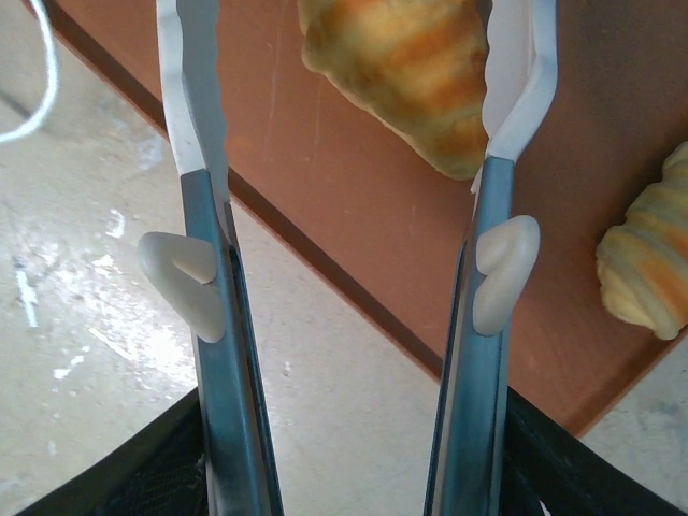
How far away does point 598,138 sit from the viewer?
0.716 feet

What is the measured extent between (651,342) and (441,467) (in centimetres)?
22.0

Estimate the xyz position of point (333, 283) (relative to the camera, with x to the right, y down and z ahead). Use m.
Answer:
(-0.005, 0.014, 0.219)

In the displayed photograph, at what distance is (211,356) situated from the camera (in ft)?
0.256

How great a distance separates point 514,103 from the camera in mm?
94

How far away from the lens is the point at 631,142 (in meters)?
0.219

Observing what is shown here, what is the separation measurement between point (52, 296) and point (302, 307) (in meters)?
0.133

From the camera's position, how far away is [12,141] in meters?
0.211

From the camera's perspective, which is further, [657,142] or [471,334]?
[657,142]

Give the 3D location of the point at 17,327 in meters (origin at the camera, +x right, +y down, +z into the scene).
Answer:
(-0.175, 0.038, 0.223)

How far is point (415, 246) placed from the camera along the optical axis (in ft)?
0.731

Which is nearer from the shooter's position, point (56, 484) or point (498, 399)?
point (498, 399)

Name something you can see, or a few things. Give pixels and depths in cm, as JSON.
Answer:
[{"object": "croissant", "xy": [403, 70], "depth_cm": 18.2}]

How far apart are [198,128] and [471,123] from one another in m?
0.137

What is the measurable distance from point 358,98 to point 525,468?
16.7 cm

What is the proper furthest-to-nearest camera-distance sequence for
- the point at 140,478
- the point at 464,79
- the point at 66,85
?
the point at 66,85 → the point at 464,79 → the point at 140,478

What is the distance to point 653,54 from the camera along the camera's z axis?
21.4 cm

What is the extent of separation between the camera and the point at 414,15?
0.171 m
